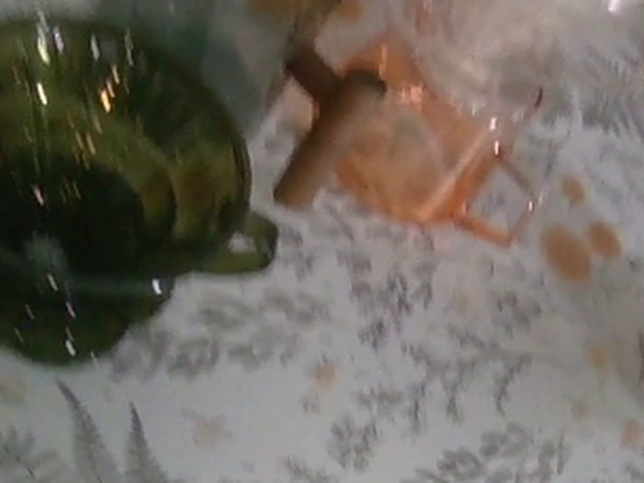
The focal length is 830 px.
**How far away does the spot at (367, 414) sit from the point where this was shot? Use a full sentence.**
The distance from the camera to the spot at (367, 414) is 37.2 cm.

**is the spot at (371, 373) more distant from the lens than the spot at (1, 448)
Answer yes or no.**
Yes

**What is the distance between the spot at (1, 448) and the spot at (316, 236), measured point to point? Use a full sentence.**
The 3D distance between the spot at (1, 448) and the spot at (316, 236) comes to 17.1 cm.

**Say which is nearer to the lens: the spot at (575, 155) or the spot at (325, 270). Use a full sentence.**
Out of the spot at (575, 155) and the spot at (325, 270), closest to the camera is the spot at (325, 270).

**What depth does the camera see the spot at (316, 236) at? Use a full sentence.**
The estimated depth of the spot at (316, 236) from the camera is 40.9 cm.

